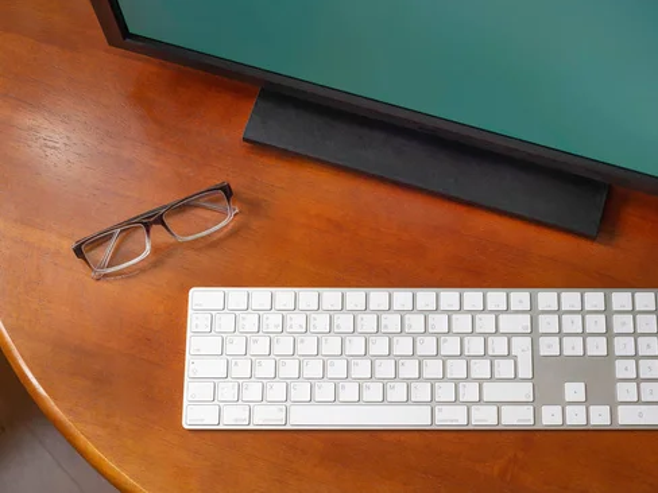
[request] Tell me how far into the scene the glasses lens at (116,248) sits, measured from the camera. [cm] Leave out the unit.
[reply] 110.6
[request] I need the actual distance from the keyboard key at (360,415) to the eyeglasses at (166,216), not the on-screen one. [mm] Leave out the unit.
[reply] 234
